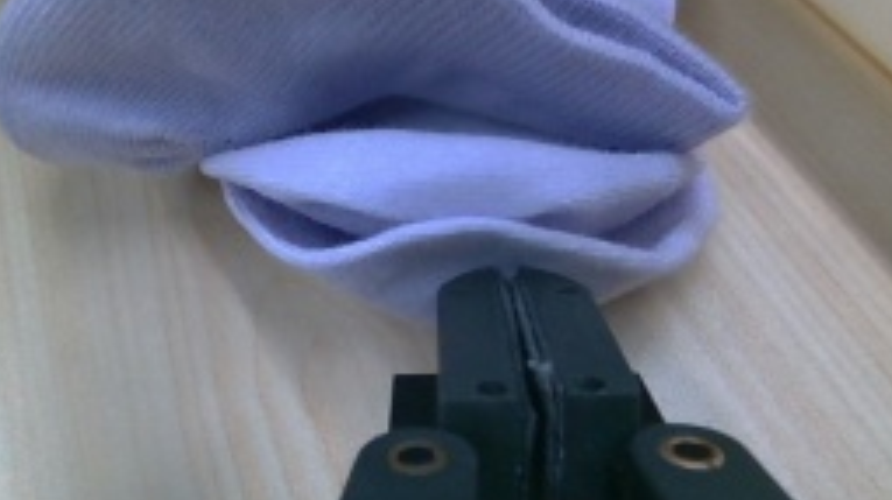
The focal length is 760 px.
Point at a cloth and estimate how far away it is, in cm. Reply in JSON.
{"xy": [386, 43], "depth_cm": 8.5}
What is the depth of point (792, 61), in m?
0.141
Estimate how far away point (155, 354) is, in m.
0.119
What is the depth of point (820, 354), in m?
0.112
